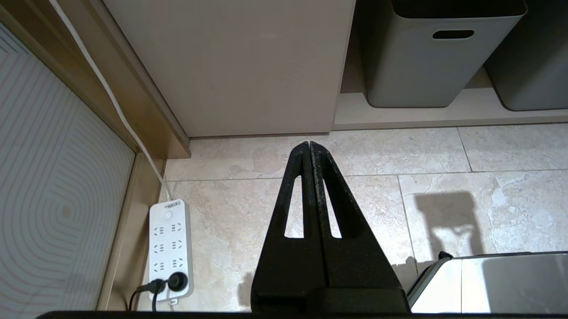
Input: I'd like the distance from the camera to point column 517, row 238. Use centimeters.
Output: 66.7
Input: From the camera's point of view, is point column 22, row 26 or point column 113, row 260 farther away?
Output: point column 113, row 260
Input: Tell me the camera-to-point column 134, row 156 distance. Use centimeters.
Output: 69.2
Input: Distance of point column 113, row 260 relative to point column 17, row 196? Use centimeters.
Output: 26.2
